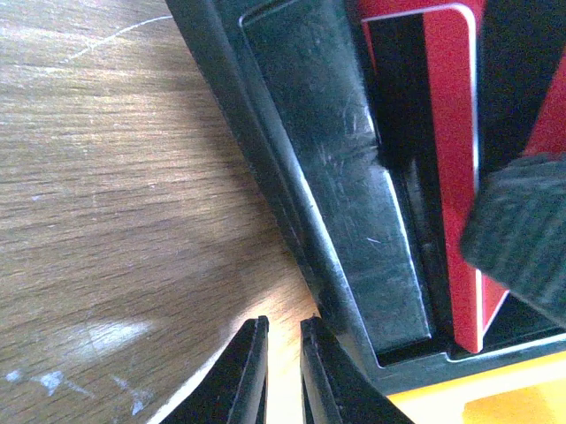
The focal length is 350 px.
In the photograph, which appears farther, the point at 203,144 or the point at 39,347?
the point at 203,144

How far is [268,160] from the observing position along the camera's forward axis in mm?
69

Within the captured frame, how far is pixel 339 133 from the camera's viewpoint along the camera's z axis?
66 millimetres

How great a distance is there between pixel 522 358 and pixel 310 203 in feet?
0.246

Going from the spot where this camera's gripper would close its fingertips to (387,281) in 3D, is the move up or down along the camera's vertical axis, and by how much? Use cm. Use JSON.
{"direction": "up", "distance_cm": 1.8}

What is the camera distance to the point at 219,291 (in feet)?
0.315

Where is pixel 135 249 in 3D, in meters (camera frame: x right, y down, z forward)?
(-0.033, 0.008, 0.078)

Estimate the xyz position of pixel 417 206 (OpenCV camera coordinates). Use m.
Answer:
(0.029, -0.002, 0.073)

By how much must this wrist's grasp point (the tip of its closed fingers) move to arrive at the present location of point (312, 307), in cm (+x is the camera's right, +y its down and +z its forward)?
(1.1, 0.0, 3.3)

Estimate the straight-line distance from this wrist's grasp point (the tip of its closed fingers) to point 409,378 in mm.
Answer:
37

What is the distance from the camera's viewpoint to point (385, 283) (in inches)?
3.31

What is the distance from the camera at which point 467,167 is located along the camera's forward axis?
0.060 meters

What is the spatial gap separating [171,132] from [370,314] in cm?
6.7

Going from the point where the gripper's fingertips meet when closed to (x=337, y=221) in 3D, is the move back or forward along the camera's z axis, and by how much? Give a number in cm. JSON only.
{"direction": "back", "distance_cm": 2.0}

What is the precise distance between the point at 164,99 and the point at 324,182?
4.2 centimetres

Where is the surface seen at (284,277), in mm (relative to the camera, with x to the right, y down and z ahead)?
(1, 21, 115)

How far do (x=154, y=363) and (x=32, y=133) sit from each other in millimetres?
56

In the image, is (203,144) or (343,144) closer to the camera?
(343,144)

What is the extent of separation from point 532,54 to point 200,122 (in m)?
0.068

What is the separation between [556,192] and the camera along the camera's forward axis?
41 mm

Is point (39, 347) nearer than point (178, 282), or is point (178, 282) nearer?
point (39, 347)

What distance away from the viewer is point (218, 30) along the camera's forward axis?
2.23 inches

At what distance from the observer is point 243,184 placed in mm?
100

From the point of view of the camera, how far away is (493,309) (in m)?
0.082

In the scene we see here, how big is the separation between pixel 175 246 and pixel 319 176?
0.040 metres
